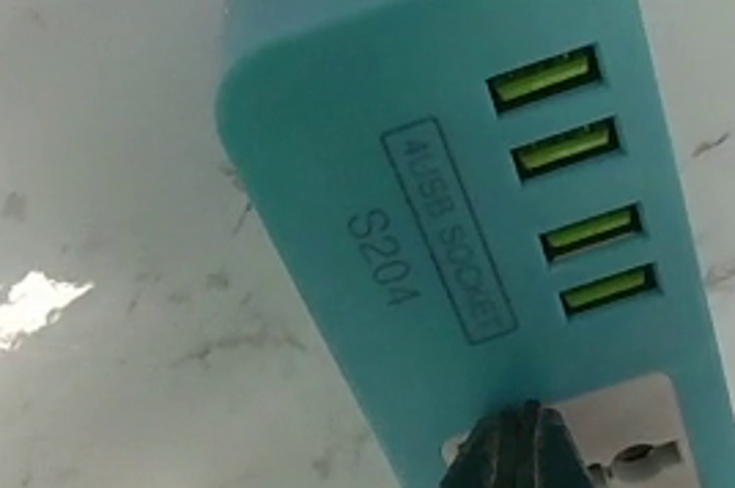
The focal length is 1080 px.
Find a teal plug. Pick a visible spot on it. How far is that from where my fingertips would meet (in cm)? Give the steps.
Where the fingertips would meet: at (513, 437), depth: about 14.9 cm
Teal plug: at (456, 163), depth: about 12.5 cm
Ahead = object depth - fingertip depth = 12.5 - 14.9 = -2.4 cm
Right of the fingertips: about -0.6 cm
Down from the fingertips: about -3.5 cm
Distance = sqrt(ahead^2 + right^2 + down^2) = sqrt((-2.4)^2 + (-0.6)^2 + (-3.5)^2) = 4.3 cm
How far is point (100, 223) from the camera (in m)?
0.148
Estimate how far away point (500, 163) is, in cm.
12.6
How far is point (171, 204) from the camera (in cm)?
15.0
